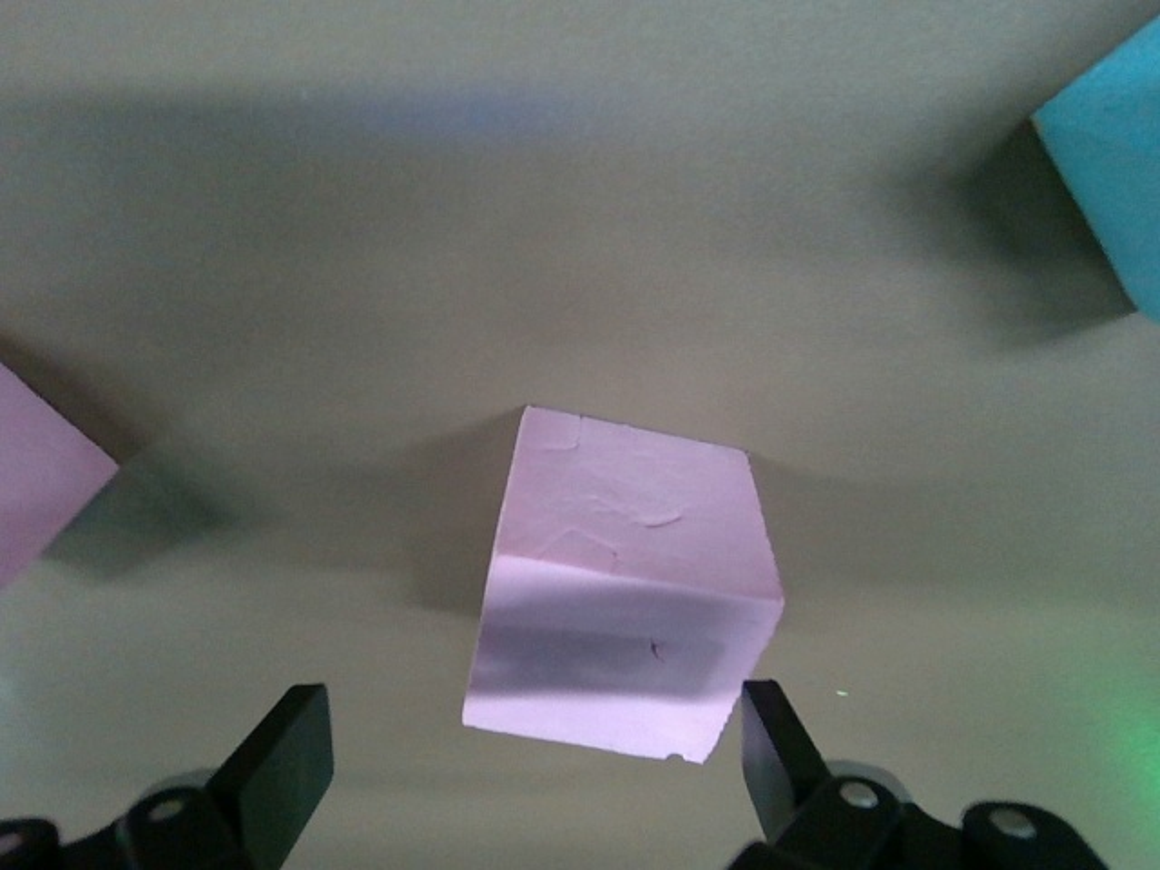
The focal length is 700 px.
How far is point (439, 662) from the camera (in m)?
0.25
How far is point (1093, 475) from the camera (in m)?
0.20
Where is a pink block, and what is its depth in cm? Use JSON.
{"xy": [635, 593], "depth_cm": 14.3}
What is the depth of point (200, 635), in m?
0.24
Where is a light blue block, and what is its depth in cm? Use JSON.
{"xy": [1097, 125], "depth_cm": 12.9}
